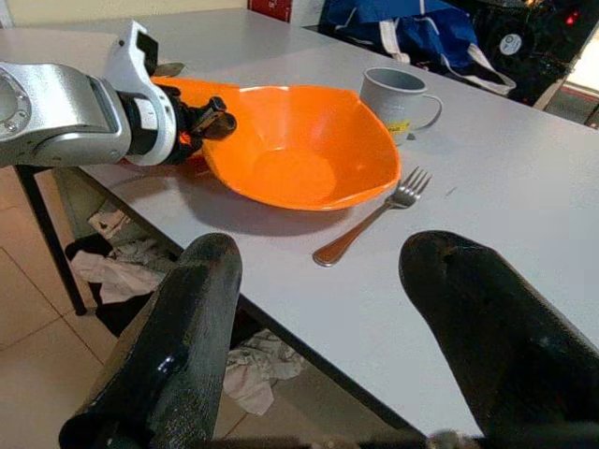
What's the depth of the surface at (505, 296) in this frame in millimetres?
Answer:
The camera depth at the surface at (505, 296) is 68 mm.
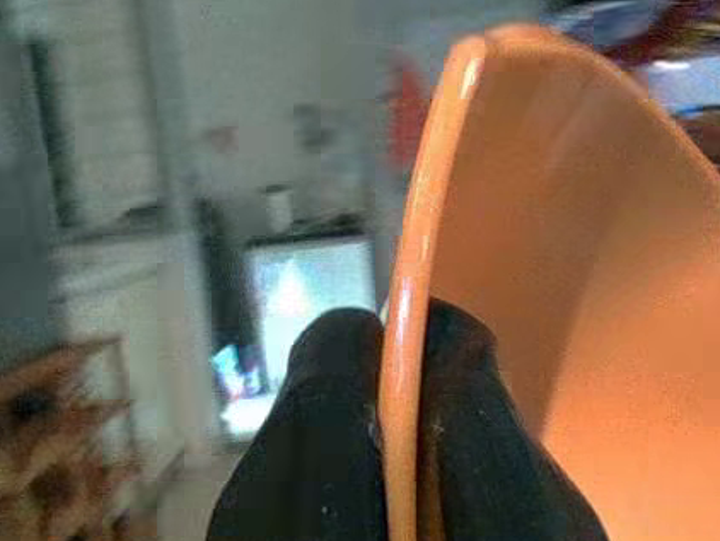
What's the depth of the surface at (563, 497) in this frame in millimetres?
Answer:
The camera depth at the surface at (563, 497) is 61 mm.
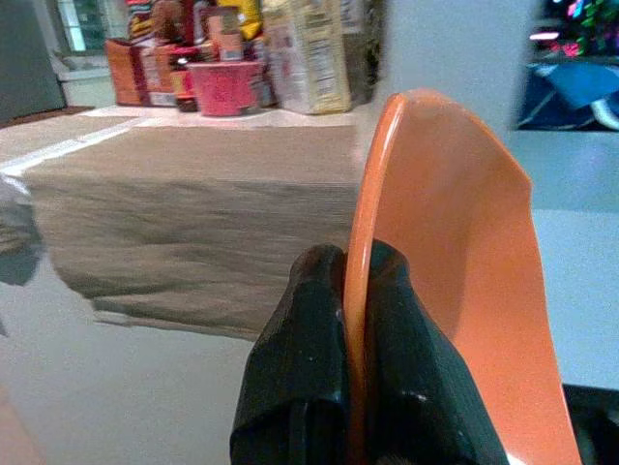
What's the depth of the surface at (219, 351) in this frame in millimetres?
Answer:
The camera depth at the surface at (219, 351) is 456 mm.
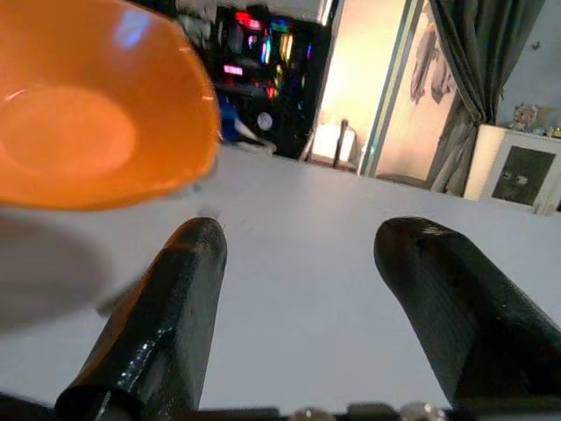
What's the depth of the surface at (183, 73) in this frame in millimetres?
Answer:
The camera depth at the surface at (183, 73) is 282 mm.
